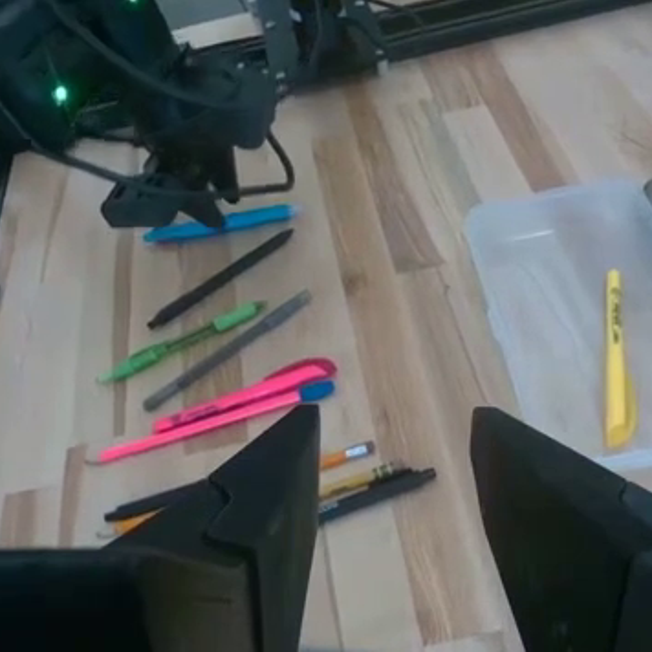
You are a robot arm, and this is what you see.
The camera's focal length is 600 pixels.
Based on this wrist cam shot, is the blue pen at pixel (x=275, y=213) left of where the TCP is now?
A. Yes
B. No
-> A
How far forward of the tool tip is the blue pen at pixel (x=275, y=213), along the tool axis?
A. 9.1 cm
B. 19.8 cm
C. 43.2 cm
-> C
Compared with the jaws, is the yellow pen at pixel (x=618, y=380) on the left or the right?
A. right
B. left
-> A
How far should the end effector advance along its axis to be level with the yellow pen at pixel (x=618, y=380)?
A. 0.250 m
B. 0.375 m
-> A
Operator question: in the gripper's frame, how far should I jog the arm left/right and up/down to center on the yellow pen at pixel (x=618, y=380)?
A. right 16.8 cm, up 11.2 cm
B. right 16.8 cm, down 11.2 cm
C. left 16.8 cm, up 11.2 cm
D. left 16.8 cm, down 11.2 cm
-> B
